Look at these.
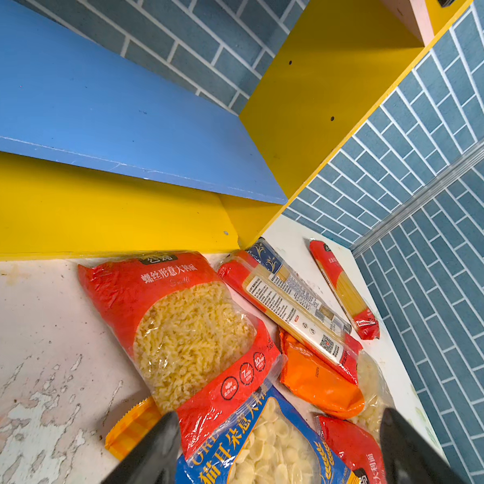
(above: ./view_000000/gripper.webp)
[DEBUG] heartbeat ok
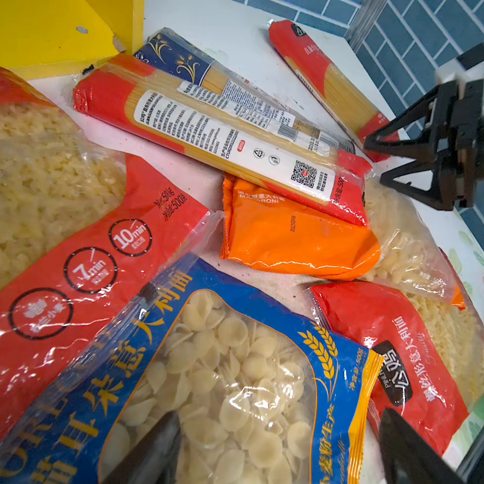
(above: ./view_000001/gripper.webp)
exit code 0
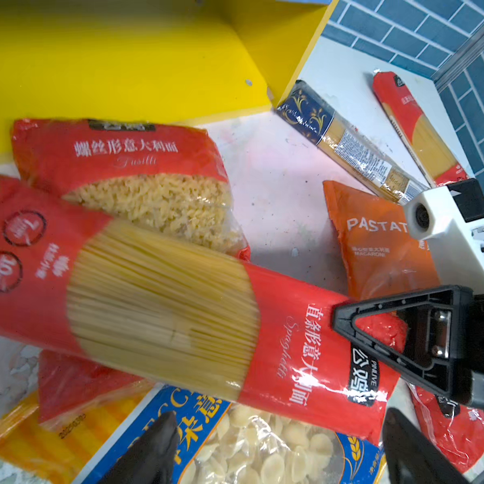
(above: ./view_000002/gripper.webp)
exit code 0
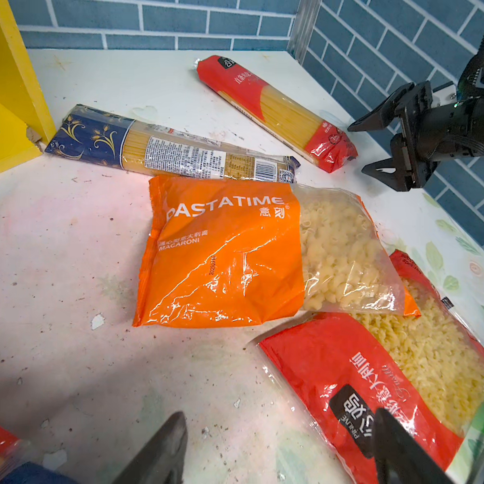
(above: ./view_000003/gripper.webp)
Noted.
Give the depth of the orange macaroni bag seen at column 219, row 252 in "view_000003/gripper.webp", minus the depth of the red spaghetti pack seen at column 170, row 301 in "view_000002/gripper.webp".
8.5 cm
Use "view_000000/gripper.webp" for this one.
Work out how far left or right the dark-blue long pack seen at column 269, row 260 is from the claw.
Left by 1.1 cm
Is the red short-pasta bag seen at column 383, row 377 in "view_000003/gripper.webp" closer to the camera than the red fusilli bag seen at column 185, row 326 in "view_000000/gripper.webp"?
Yep
